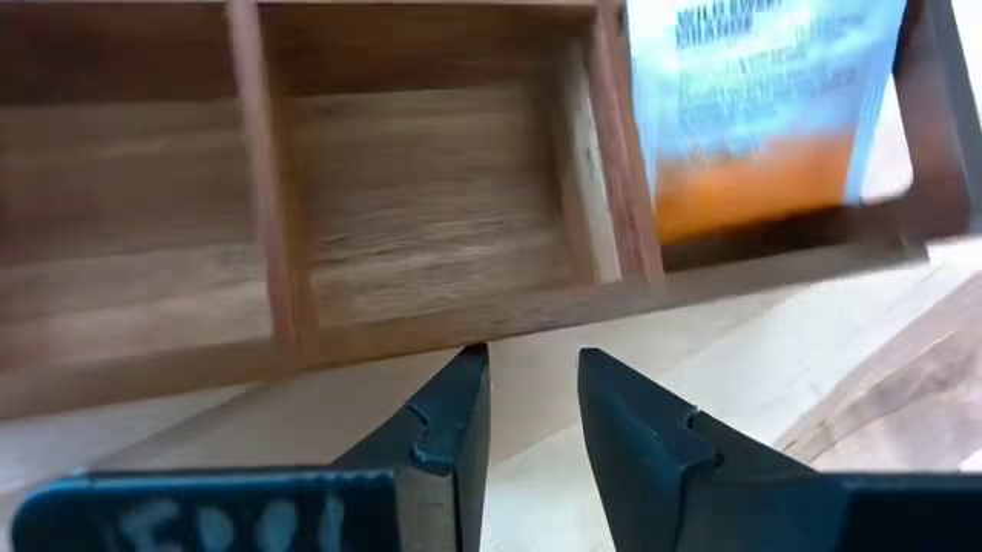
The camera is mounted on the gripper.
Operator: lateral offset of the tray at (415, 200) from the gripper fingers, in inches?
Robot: 1.3 in left.
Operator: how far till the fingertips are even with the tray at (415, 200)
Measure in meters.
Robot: 0.039 m.
